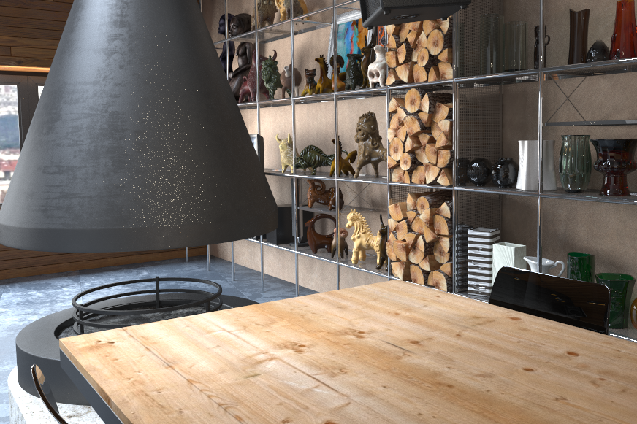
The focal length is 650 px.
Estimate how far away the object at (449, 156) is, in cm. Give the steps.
Edge pixels: (436, 163), (491, 162)
True size ≈ 30.5 cm
Size in pixels = √((491 − 436)² + (163 − 162)²) = 55 px
Depth = focal length × true size ÷ size in pixels = 650 × 30.5 ÷ 55 = 360.5 cm
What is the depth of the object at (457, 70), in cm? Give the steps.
Edge pixels: (438, 66), (475, 73)
True size ≈ 20.8 cm
Size in pixels = √((475 − 438)² + (73 − 66)²) = 38 px
Depth = focal length × true size ÷ size in pixels = 650 × 20.8 ÷ 38 = 355.8 cm
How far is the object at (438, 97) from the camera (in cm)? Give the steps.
Edge pixels: (420, 101), (452, 101)
True size ≈ 17.8 cm
Size in pixels = 452 − 420 = 32 px
Depth = focal length × true size ÷ size in pixels = 650 × 17.8 ÷ 32 = 361.6 cm
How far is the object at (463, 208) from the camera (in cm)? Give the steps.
Edge pixels: (438, 208), (492, 213)
True size ≈ 30.3 cm
Size in pixels = √((492 − 438)² + (213 − 208)²) = 54 px
Depth = focal length × true size ÷ size in pixels = 650 × 30.3 ÷ 54 = 364.7 cm
